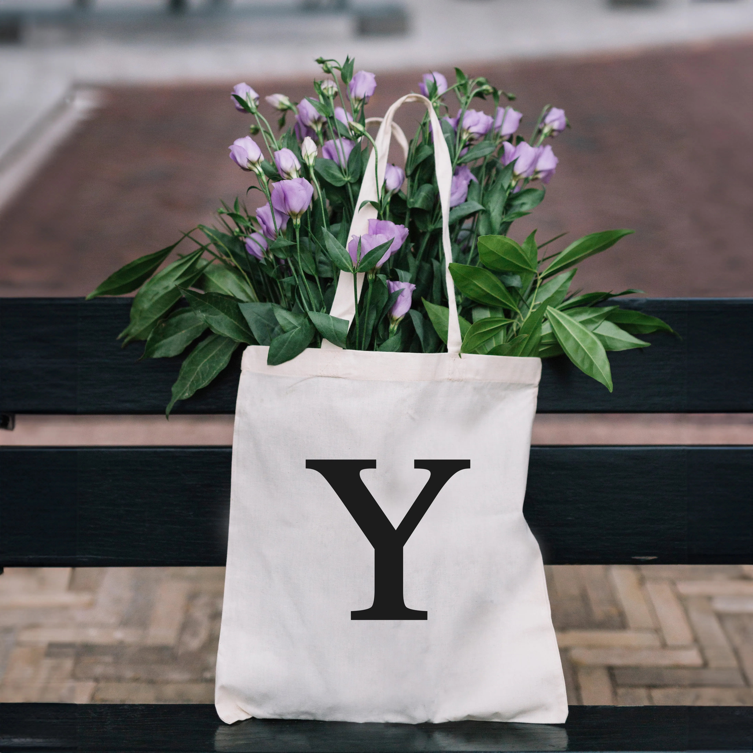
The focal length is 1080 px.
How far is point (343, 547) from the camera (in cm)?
114.5
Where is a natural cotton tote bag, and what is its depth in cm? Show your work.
Position in the image: (387, 529)
Edges: (387, 113), (387, 718)
Size in the image = 718 - 113 = 605 px
Physical size: about 64.3 cm
Distance from the camera = focal length * physical size / size in the image = 1080 * 64.3 / 605 = 114.8 cm
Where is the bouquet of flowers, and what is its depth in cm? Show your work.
Position in the image: (395, 248)
Edges: (92, 293), (626, 229)
Size in the image = sqrt((626 - 92)^2 + (293 - 229)^2) = 538 px
Physical size: about 59.9 cm
Distance from the camera = focal length * physical size / size in the image = 1080 * 59.9 / 538 = 120.2 cm
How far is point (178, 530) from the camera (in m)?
1.287
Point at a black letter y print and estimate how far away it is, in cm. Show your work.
Position in the image: (384, 528)
Edges: (375, 460), (393, 618)
Size in the image = sqrt((393 - 375)^2 + (618 - 460)^2) = 159 px
Physical size: about 16.9 cm
Distance from the camera = focal length * physical size / size in the image = 1080 * 16.9 / 159 = 114.8 cm
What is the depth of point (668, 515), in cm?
129.3
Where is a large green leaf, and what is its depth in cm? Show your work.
Position in the image: (132, 274)
Edges: (86, 300), (184, 236)
Size in the image = sqrt((184 - 86)^2 + (300 - 236)^2) = 117 px
Physical size: about 13.5 cm
Distance from the camera = focal length * physical size / size in the image = 1080 * 13.5 / 117 = 124.6 cm
